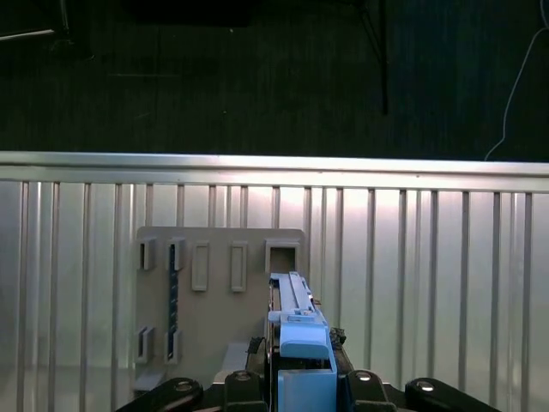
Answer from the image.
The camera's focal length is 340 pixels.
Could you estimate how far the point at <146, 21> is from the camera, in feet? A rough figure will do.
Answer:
4 ft
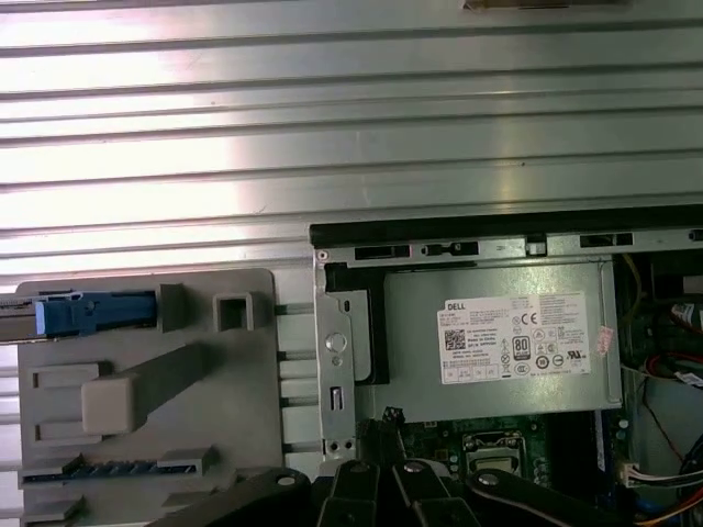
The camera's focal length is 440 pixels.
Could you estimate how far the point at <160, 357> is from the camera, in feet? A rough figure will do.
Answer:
1 ft
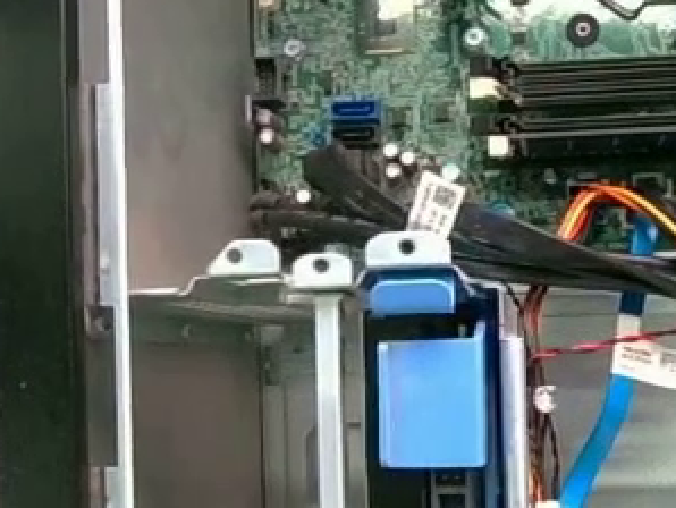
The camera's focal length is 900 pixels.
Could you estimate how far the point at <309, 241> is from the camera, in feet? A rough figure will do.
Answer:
1 ft
